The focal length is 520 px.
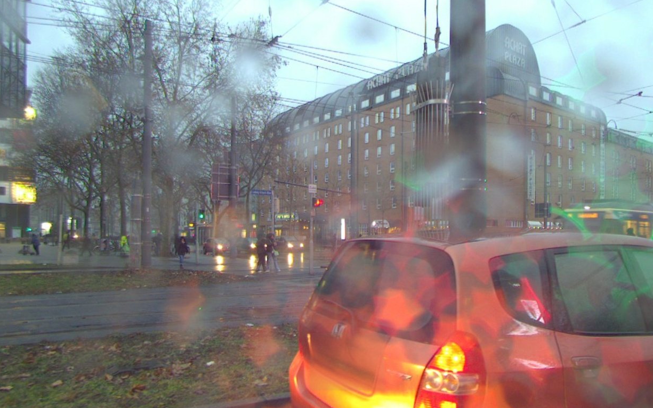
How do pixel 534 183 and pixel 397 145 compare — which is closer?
pixel 397 145

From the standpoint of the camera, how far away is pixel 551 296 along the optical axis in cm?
320

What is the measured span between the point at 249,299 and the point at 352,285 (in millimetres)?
9129

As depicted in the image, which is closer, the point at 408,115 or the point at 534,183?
the point at 408,115

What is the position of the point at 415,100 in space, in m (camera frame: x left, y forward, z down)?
(-1.08, 6.49, -1.21)

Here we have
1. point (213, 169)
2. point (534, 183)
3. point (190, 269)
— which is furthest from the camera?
point (534, 183)

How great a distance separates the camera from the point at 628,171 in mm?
11418

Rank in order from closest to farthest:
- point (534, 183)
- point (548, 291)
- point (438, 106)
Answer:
point (548, 291) → point (438, 106) → point (534, 183)

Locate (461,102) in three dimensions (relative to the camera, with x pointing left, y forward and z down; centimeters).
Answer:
(-165, 648, -119)

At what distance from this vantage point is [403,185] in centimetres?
643

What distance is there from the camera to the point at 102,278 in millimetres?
16446

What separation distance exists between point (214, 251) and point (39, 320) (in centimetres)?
2963

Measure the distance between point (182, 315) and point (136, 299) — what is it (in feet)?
7.72

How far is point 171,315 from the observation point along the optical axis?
9.71 m

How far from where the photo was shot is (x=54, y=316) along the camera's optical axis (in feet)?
30.4

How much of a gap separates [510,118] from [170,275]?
60.8 m

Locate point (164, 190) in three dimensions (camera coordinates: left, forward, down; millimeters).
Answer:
(11594, 37291, -893)

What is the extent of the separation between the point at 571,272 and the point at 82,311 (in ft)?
30.3

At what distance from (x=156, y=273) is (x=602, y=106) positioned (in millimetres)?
14239

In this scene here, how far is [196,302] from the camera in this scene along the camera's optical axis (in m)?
11.5

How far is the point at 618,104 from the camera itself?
37.3 feet

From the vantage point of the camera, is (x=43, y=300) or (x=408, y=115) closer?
(x=408, y=115)

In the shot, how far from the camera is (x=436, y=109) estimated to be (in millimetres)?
6306
